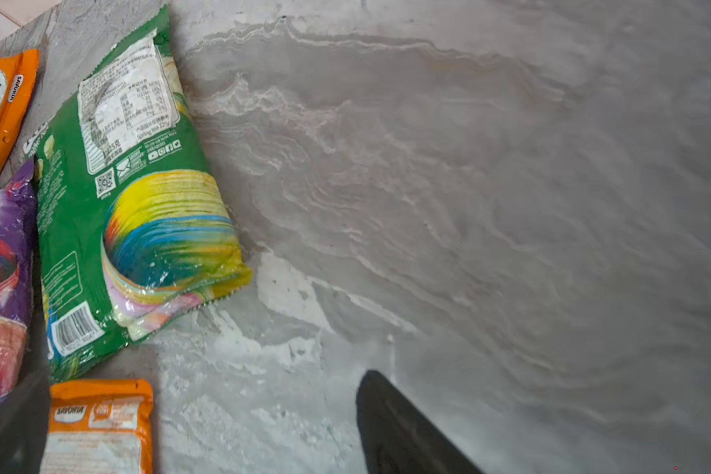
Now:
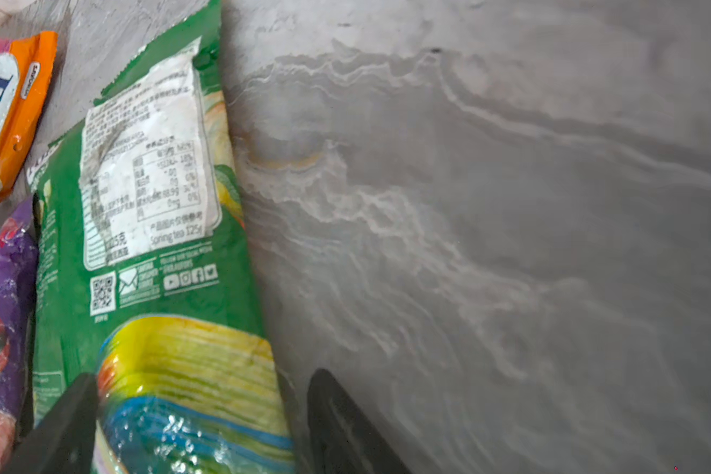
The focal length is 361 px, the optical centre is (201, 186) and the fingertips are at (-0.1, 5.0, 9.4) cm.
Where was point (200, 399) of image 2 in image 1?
[177, 210]
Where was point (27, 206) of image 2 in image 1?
[28, 167]
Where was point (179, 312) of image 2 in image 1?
[159, 170]
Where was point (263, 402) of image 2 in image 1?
[213, 202]
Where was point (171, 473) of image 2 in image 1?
[162, 262]
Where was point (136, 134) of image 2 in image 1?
[120, 83]
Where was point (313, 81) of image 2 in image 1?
[226, 44]
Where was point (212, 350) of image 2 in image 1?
[181, 183]
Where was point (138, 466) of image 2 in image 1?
[140, 271]
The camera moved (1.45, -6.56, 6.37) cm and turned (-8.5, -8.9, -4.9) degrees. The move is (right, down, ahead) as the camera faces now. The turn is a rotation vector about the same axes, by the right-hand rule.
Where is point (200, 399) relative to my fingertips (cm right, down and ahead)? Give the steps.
Same point in image 1: (177, 210)
Lens distortion: small
Without the rotation = (177, 210) rotated by (8.5, 8.9, 4.9) degrees = (234, 157)
Parallax in y = 157 - 399 = -242 px
Pixels from centre = 157 - 186 = -29 px
Depth = (focal length * move down - pixels from centre * move ahead) / parallax = (361 * (-6.56) - (-29) * 6.37) / (-242) = (-2368.16 - (-184.73)) / (-242) = -2183.43 / (-242) = 9.0 cm
Right of the camera ~ 0.0 cm
Down from the camera ~ 5.0 cm
Offset = (right, down, depth) - fingertips = (0.0, 5.0, 9.0) - (-0.1, 5.0, 9.4) = (0.1, 0.0, -0.4) cm
Is that point where the fingertips would close? yes
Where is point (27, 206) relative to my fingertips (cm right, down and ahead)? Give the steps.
Same point in image 1: (28, 167)
Lens distortion: small
Without the rotation = (28, 167) rotated by (8.5, 8.9, 4.9) degrees = (94, 103)
Parallax in y = 103 - 206 = -103 px
Pixels from centre = 103 - 186 = -83 px
Depth = (focal length * move down - pixels from centre * move ahead) / parallax = (361 * (-6.56) - (-83) * 6.37) / (-103) = (-2368.16 - (-528.71)) / (-103) = -1839.45 / (-103) = 17.9 cm
Right of the camera = (x - centre x) * depth / focal length = (27 - 201) * 17.9 / 361 = -8.6 cm
Down from the camera = (y - centre y) * depth / focal length = (206 - 186) * 17.9 / 361 = 1.0 cm
Offset = (right, down, depth) - fingertips = (-8.6, 1.0, 17.9) - (-0.1, 5.0, 9.4) = (-8.5, -4.0, 8.5) cm
Is that point where the fingertips would close? no
